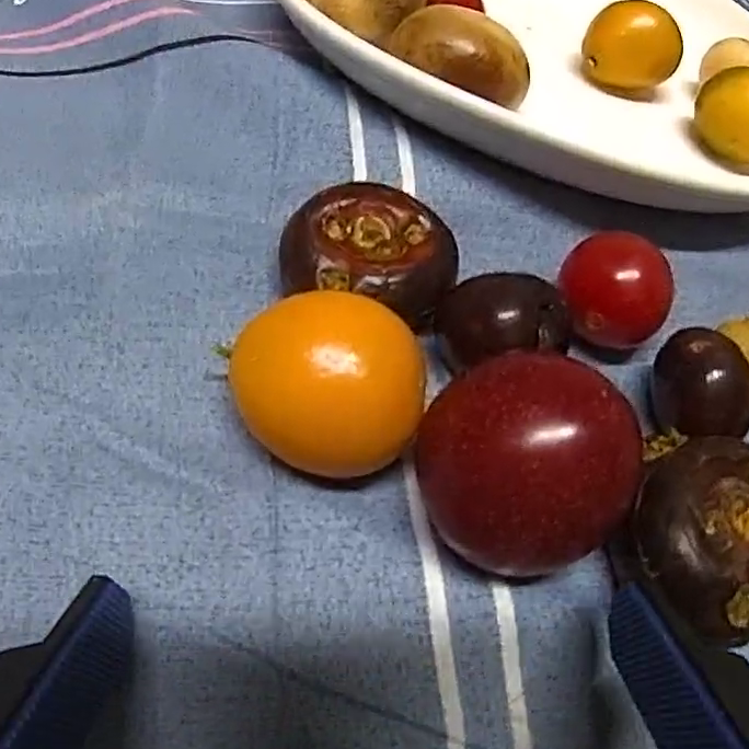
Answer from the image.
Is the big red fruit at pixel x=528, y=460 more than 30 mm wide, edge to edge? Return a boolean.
True

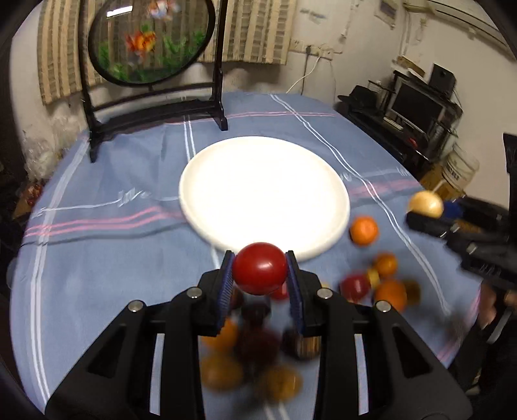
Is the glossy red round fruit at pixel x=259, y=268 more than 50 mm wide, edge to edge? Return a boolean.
False

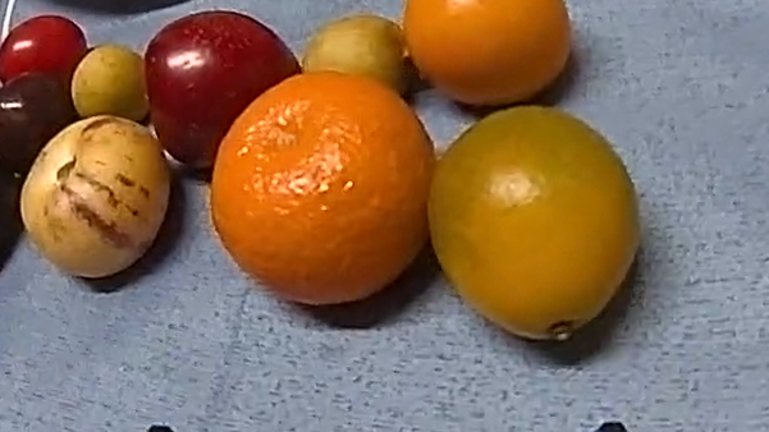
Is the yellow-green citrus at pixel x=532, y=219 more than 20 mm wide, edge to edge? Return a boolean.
True

